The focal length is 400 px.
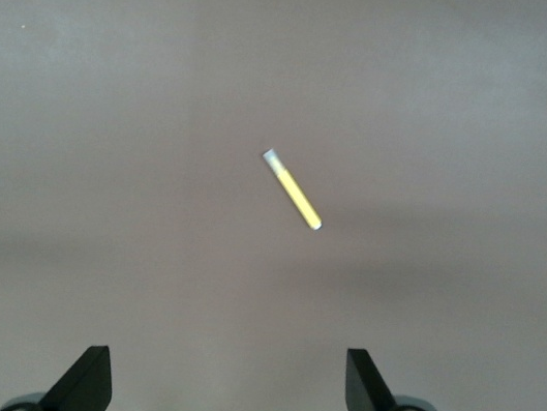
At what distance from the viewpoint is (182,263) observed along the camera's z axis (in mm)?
585

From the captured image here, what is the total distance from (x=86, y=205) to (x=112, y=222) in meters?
0.04

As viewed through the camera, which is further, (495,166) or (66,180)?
(495,166)

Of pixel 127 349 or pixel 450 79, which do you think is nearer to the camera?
pixel 450 79

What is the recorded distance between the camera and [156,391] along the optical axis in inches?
24.88

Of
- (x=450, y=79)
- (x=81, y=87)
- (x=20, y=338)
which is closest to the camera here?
(x=81, y=87)

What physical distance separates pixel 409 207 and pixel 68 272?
0.51 meters

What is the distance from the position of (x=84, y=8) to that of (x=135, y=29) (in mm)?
67

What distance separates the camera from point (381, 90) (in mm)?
551

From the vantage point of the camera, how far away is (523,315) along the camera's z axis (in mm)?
652

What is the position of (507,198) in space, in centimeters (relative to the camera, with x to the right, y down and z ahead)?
(34.6, -1.0, 60.2)

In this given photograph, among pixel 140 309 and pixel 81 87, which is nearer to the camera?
pixel 81 87

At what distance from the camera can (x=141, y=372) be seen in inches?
24.47

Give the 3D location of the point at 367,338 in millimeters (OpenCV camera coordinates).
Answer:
(150, 212, 640)

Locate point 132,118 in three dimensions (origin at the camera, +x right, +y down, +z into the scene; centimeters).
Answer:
(-18.9, -11.7, 53.2)

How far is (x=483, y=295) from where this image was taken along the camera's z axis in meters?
0.64

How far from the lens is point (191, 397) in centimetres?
64.0

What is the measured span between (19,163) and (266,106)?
1.137 ft

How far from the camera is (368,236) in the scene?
0.60 m

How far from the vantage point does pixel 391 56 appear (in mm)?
542

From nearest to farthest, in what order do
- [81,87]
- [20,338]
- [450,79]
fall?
[81,87]
[450,79]
[20,338]

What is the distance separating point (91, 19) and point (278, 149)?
0.957 feet

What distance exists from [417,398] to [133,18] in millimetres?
723
